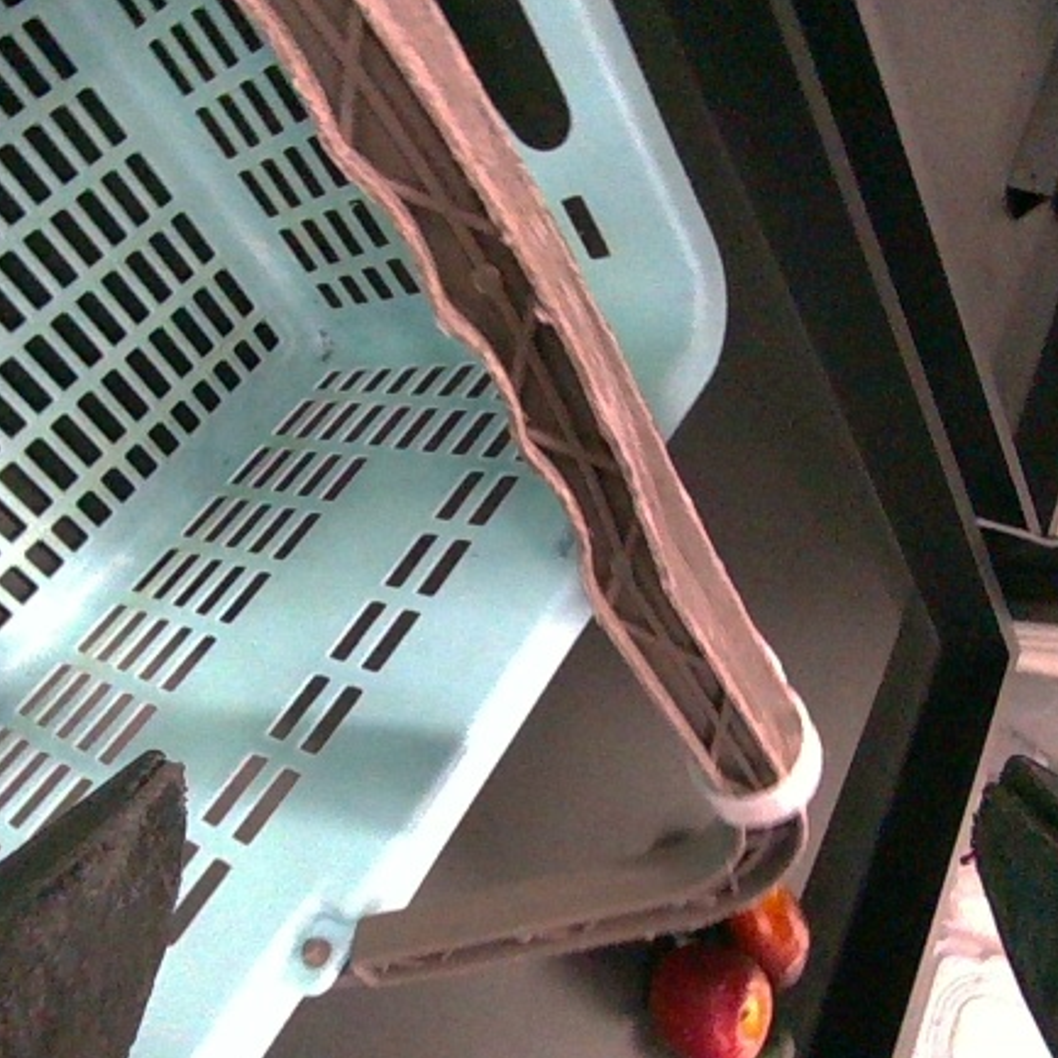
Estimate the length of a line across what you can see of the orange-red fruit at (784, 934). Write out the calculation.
Actual span ≈ 4.7 cm
Edge pixels: (752, 956), (805, 921)
Apparent span = √((805 − 752)² + (956 − 921)²) = 64 px
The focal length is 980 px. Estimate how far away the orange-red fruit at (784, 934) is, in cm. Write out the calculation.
Depth = focal length × actual span / apparent span = 980 × 4.7 / 64 = 72.0 cm
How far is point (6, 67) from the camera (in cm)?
35.5
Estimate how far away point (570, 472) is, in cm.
13.3
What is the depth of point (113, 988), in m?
0.086
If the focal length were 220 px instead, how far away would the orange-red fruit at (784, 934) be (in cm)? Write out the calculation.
Depth = focal length × actual span / apparent span = 220 × 4.7 / 64 = 16.2 cm
